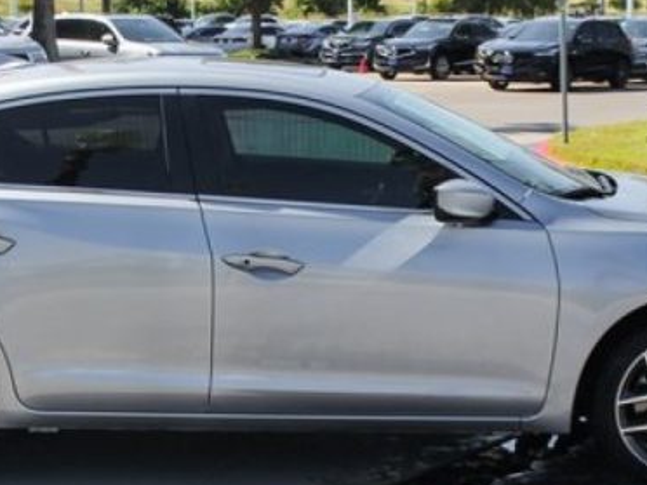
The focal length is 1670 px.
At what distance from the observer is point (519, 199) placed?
20.9 ft

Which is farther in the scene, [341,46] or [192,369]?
[341,46]

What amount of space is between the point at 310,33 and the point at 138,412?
43.8 meters

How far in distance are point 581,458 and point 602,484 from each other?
1.22 ft

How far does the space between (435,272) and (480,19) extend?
117ft

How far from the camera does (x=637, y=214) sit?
6481 millimetres

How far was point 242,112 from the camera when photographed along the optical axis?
6.45 meters

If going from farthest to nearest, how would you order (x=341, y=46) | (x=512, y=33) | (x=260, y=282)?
(x=341, y=46), (x=512, y=33), (x=260, y=282)

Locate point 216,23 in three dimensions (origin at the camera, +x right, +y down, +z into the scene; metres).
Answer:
(-3.68, -7.53, 57.57)

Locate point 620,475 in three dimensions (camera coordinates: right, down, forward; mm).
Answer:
(1173, 922, 6610)

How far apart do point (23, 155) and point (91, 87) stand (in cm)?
37

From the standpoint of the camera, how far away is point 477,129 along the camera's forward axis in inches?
281

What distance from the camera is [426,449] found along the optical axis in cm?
703

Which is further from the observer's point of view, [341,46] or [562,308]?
[341,46]

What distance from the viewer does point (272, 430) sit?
21.0 feet

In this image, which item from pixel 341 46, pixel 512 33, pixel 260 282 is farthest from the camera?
pixel 341 46

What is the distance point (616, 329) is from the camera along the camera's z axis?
20.9ft

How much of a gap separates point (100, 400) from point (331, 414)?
0.88 metres

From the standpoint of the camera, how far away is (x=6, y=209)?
629cm

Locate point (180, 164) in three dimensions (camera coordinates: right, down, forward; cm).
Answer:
(-55, -30, 638)

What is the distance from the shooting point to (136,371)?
627 centimetres

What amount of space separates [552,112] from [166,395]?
23.4m

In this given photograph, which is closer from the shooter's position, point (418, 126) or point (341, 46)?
point (418, 126)
